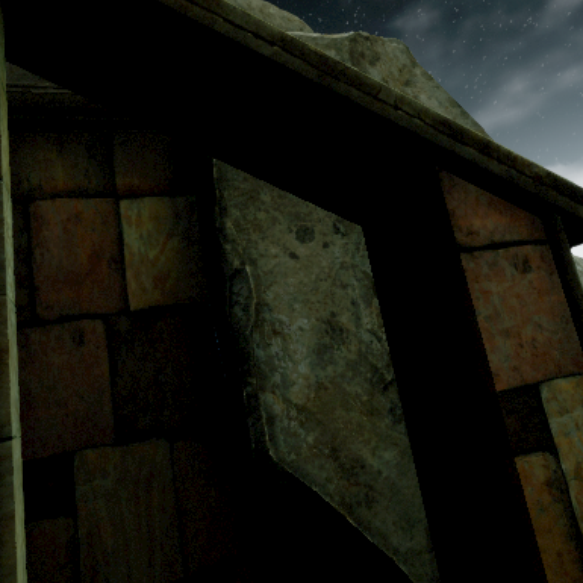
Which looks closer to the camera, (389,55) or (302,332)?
(302,332)

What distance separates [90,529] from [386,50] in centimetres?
558

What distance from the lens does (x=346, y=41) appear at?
16.5 ft

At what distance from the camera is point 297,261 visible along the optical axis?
4.43m

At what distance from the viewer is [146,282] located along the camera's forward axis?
4.56 m

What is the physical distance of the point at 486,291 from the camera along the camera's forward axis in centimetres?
241

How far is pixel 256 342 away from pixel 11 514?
2681mm

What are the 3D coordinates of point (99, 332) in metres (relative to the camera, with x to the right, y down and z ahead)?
(-1.77, 0.37, 4.30)

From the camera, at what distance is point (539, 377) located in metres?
2.41

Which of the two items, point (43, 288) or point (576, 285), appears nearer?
point (576, 285)

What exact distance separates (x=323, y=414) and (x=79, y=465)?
2.11m

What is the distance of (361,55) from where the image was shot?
202 inches

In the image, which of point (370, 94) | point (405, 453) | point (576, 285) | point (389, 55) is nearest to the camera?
point (370, 94)

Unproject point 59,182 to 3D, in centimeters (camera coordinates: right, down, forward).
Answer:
(-226, -106, 444)

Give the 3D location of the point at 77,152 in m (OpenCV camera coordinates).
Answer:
(-2.14, -1.39, 4.56)

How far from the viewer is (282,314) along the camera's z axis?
4.31 metres

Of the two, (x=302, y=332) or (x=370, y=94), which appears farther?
(x=302, y=332)

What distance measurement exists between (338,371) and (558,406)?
211 centimetres

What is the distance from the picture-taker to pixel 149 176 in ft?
15.7

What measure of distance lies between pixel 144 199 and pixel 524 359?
3674 millimetres

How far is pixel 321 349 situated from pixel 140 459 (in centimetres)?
186

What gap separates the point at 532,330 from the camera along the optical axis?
246cm

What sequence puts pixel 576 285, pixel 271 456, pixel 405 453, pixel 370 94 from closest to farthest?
pixel 370 94, pixel 576 285, pixel 271 456, pixel 405 453
